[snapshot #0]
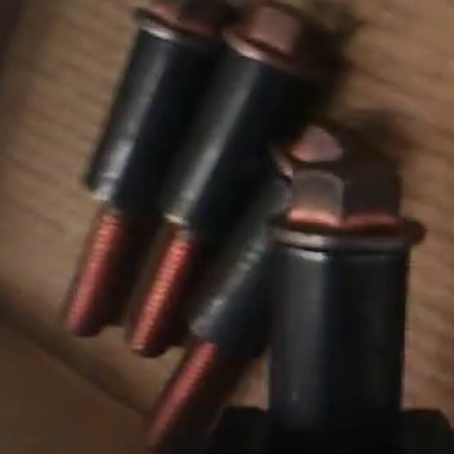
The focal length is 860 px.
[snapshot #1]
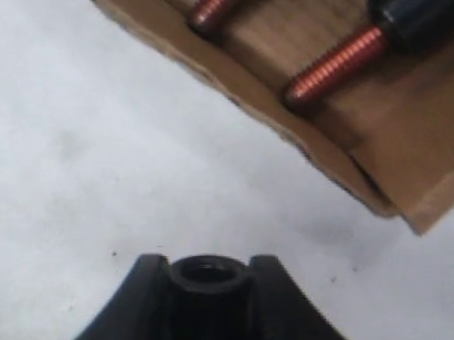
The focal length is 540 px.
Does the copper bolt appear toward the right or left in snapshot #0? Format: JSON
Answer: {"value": "left"}
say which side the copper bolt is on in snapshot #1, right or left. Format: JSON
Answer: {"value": "right"}
